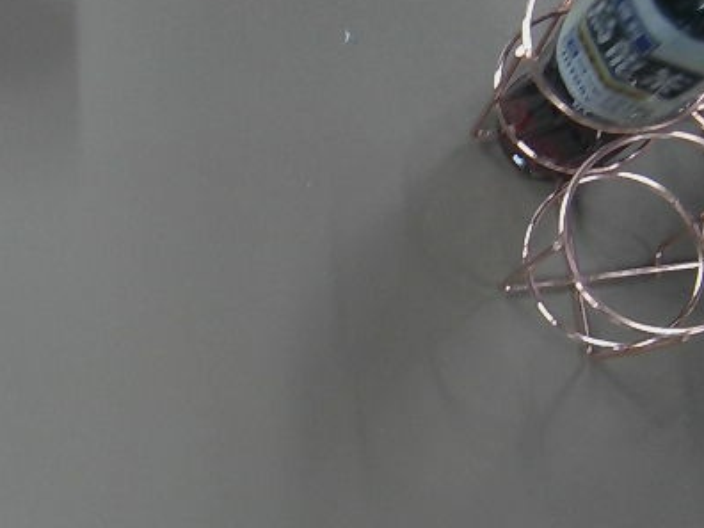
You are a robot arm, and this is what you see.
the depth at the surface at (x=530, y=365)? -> Its depth is about 45.4 cm.
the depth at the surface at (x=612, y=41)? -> Its depth is about 32.7 cm.
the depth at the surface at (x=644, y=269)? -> Its depth is about 46.5 cm.
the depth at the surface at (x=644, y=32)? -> Its depth is about 30.9 cm.
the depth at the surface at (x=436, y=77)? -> Its depth is about 48.4 cm.
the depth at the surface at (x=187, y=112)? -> Its depth is about 47.2 cm.
